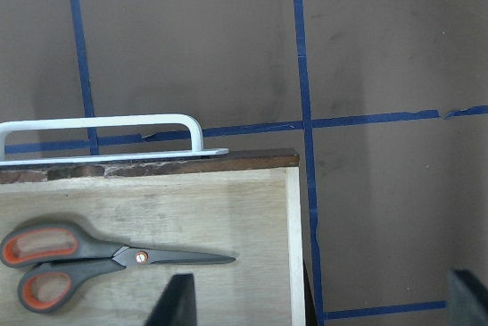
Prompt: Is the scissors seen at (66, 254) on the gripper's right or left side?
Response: left

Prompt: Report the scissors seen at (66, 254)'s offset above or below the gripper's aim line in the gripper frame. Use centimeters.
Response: down: 6.8 cm

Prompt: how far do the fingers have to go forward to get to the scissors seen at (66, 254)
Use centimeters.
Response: 18.8 cm

